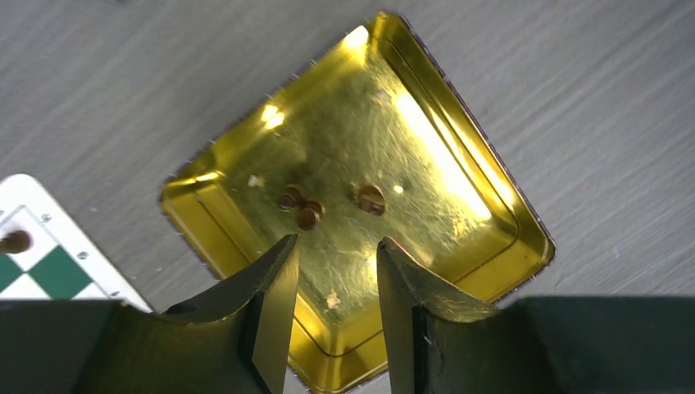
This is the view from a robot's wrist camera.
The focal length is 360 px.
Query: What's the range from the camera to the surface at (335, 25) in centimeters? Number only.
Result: 23.3
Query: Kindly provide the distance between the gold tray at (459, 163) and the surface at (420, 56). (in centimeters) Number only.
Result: 8.0
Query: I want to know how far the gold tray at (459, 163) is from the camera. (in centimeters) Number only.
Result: 24.2
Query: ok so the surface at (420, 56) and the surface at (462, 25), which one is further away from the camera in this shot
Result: surface at (462, 25)
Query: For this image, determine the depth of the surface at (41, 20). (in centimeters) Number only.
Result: 23.7
